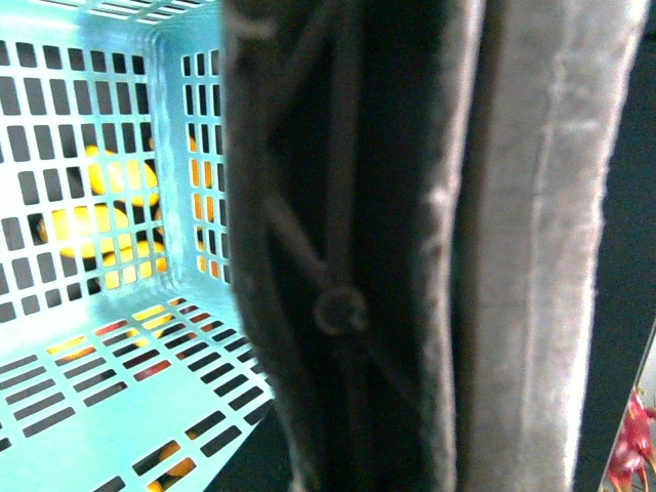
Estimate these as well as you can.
Query: How far from the camera would you say the point at (18, 23) is?
(1) 76.2 cm
(2) 23.5 cm
(3) 13.1 cm
(4) 42.3 cm
Result: 2
Query: distance camera the point at (146, 409)
(1) 11.2 cm
(2) 23.4 cm
Result: 2
Query: Judge whether the point at (122, 238) lies more than 20 cm away from the camera.
(1) No
(2) Yes
Result: 2
Query: Can you tell how far the point at (121, 408) is from the camera?
(1) 12.6 cm
(2) 23.4 cm
Result: 2
Query: What's the distance from my viewpoint to the point at (201, 339)?
(1) 17.9 cm
(2) 47.8 cm
(3) 10.9 cm
(4) 29.2 cm
Result: 4
